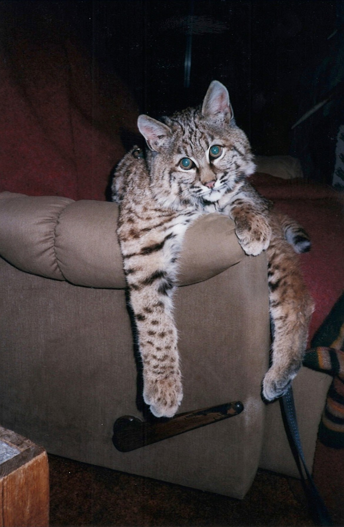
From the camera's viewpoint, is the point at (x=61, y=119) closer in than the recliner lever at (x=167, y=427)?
no
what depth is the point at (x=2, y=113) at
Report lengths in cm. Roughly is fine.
91 cm
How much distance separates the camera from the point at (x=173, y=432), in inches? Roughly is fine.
32 in
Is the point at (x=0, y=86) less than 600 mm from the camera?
no
